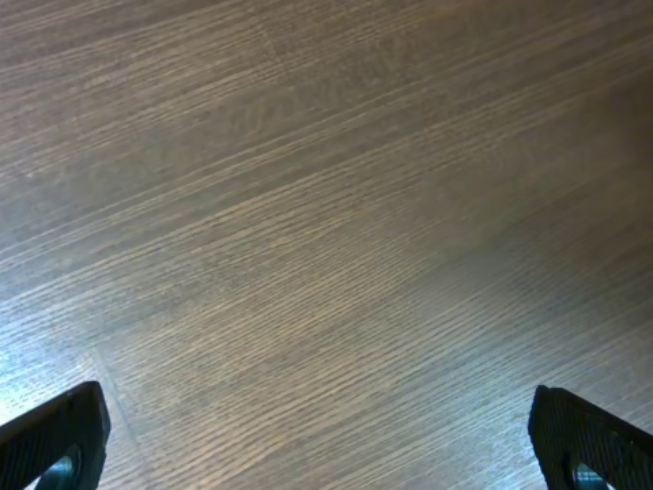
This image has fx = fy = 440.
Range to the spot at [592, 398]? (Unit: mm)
282 mm
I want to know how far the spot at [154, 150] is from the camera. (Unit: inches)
10.2 in
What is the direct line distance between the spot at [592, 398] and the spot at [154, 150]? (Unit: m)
0.315 m
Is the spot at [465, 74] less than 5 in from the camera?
nope
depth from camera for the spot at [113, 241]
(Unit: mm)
253 mm
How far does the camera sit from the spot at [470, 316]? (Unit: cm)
27.6 cm
